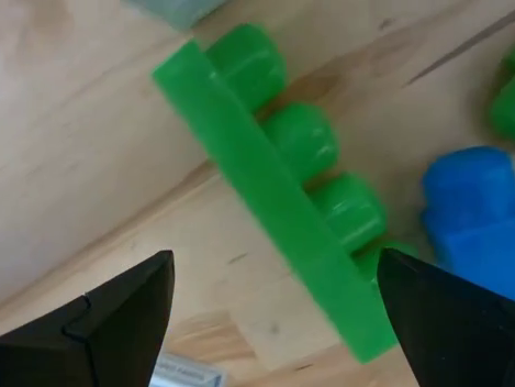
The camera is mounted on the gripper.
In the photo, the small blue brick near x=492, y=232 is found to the right of the gripper.
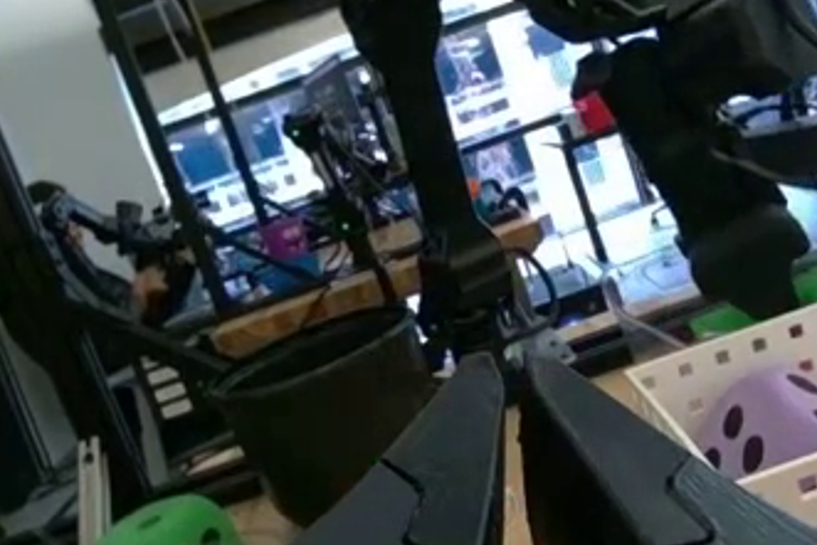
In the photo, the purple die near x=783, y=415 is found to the right of the gripper.
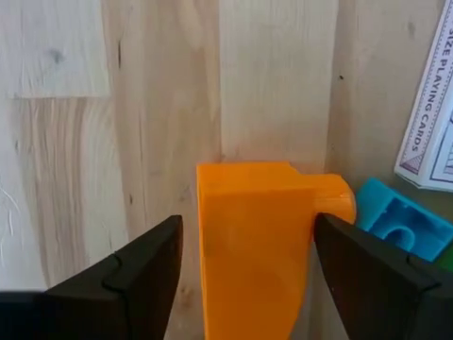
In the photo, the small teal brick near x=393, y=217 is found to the right of the gripper.
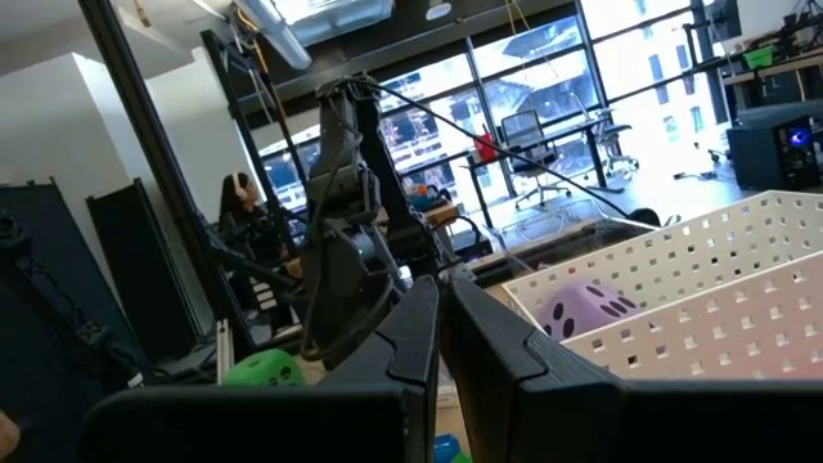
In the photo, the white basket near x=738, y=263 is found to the right of the gripper.
